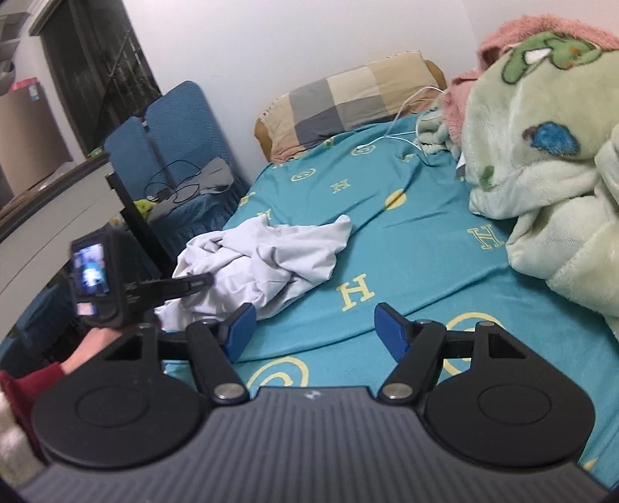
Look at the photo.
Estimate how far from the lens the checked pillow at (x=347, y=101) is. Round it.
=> 96 cm
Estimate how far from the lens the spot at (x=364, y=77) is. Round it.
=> 96 cm
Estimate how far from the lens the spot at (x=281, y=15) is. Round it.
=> 99 cm
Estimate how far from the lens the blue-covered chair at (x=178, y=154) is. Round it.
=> 133 cm
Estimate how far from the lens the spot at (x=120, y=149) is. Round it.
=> 128 cm
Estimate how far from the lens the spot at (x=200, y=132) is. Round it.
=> 129 cm
